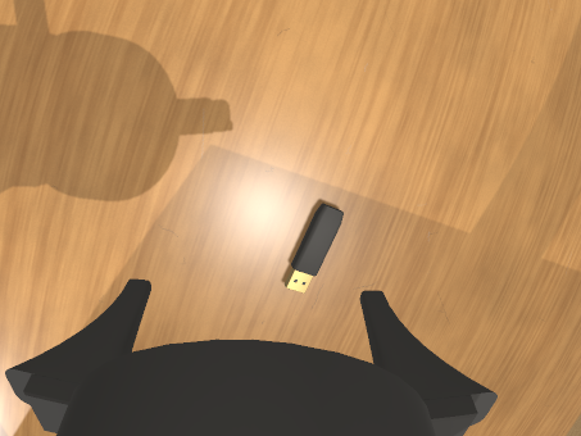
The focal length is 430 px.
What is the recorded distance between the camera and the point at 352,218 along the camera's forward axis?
0.800 feet

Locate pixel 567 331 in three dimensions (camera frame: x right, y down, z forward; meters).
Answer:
(0.262, 0.114, 0.348)

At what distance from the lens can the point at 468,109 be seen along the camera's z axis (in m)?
0.24

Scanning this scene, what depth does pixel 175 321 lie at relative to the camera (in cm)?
23.4

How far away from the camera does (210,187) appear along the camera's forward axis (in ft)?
0.71

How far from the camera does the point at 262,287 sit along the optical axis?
242 mm

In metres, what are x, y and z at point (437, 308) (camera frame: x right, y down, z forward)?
(0.101, 0.063, 0.284)

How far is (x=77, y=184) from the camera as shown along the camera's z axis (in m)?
0.20

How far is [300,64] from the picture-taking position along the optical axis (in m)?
0.21

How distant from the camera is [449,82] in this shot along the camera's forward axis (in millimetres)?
236

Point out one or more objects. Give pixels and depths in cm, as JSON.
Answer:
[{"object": "USB stick", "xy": [314, 246], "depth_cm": 23.3}]
